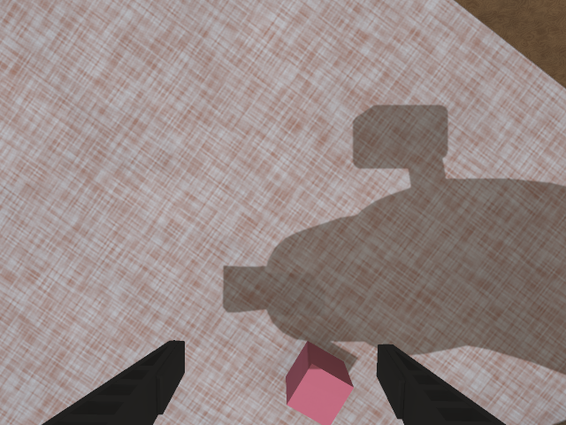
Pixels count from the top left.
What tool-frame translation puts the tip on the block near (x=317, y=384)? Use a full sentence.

Along the gripper's own axes, the block near (x=317, y=384) is offset from the fingertips by 0.015 m right, 0.024 m down and 0.022 m forward.

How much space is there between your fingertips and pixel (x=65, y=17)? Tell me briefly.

Right now, pixel (x=65, y=17) is 0.172 m from the gripper tips.

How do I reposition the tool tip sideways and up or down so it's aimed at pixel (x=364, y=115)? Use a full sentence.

The lateral and vertical move bringing the gripper in line with pixel (x=364, y=115) is 0.039 m right and 0.091 m up.

